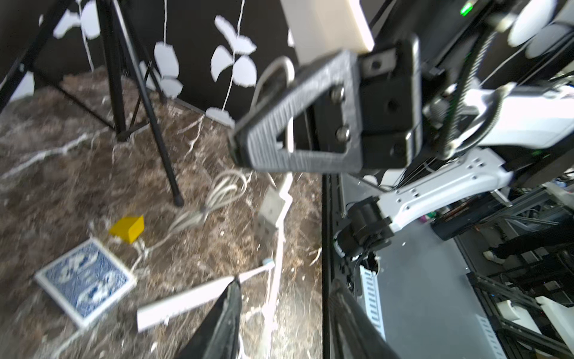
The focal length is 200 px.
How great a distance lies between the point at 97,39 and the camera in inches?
21.25

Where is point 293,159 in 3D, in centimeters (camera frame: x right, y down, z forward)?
(0.5, -0.7, 9.6)

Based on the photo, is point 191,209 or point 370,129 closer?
point 370,129

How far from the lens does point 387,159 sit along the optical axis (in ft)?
0.39

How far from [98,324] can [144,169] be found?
259 mm

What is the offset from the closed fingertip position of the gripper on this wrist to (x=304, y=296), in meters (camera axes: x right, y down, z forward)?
(0.044, 0.171, 0.294)

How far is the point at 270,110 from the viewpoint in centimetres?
8.5

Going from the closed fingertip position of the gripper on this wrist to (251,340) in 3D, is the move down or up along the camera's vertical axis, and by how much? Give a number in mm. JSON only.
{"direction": "down", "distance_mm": 191}

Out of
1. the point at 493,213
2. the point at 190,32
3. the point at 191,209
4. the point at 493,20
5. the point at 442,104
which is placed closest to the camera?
the point at 493,20

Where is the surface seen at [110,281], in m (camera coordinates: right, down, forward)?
(-0.234, 0.138, 0.275)

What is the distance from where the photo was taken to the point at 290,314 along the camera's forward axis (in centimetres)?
35.8

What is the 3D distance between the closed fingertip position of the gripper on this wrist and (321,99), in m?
0.10

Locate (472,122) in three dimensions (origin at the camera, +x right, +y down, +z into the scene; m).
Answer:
(0.198, -0.050, 0.208)

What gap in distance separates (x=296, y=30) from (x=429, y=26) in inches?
3.91

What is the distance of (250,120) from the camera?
0.08 metres

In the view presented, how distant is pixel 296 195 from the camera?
0.56 m

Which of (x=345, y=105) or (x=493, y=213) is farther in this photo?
(x=493, y=213)

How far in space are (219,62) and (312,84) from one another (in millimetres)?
593

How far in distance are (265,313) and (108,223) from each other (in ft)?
0.98

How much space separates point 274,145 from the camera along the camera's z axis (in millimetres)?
88

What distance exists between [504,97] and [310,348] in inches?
16.70

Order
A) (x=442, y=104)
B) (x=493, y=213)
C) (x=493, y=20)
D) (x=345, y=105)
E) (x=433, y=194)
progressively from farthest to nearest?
(x=493, y=213), (x=433, y=194), (x=442, y=104), (x=493, y=20), (x=345, y=105)

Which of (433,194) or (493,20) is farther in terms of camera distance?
(433,194)

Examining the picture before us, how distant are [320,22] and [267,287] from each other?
1.245ft

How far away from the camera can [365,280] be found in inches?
18.40

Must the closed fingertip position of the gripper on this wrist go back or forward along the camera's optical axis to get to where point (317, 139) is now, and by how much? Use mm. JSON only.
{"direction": "forward", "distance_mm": 34}

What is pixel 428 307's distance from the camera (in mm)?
491
